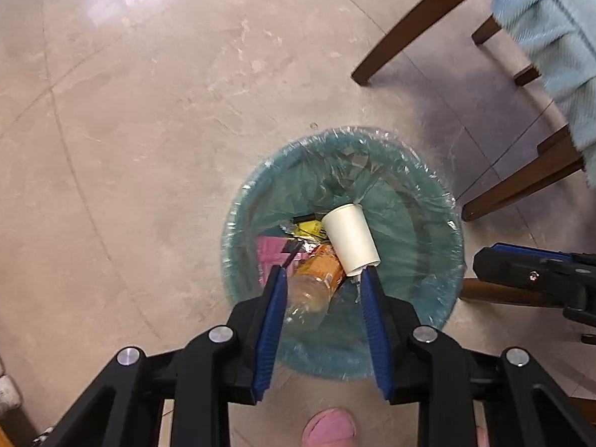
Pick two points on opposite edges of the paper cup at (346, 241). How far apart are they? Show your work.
Actual span ≈ 5.6 cm
Opposite edges: (333, 248), (369, 231)
Apparent span = √((369 - 333)² + (248 - 231)²) = 40 px
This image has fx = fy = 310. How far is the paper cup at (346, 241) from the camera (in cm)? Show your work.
Depth = focal length · actual span / apparent span = 310 · 5.6 / 40 = 43.4 cm
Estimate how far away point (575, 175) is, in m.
0.721
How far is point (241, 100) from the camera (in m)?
0.576
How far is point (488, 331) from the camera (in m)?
0.585
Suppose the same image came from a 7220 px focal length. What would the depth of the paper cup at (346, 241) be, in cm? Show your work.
Depth = focal length · actual span / apparent span = 7220 · 5.6 / 40 = 1010.8 cm
